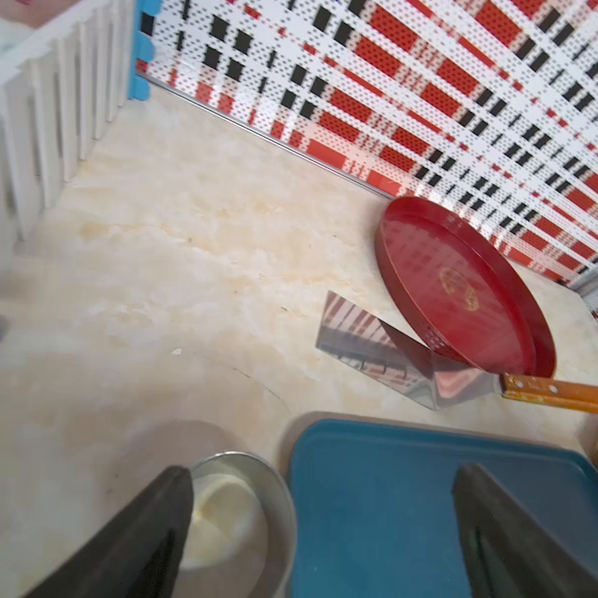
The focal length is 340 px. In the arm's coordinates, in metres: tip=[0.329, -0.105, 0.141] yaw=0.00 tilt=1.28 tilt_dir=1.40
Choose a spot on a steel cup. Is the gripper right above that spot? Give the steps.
Steel cup: at (249, 497)
Spot straight below the gripper: (204, 555)
Offset right in the image ~ 0.021 m
Offset up in the image ~ 0.028 m
Image right, in the arm's axes = (cos(yaw), sin(yaw)) = (cos(0.00), sin(0.00)) = (1.000, 0.000)
Image up, in the arm's axes = (-sin(yaw), cos(yaw)) = (0.000, 1.000)
Move = offset right * image right + offset up * image up = 0.021 * (1.000, 0.000) + 0.028 * (0.000, 1.000) = (0.021, 0.028) m
Target = tip + move = (0.329, -0.105) + (0.021, 0.028) = (0.350, -0.077) m
Distance to move = sqrt(0.021**2 + 0.028**2) = 0.035 m
Lined up (within 0.02 m)? 0.035 >= 0.02, so no
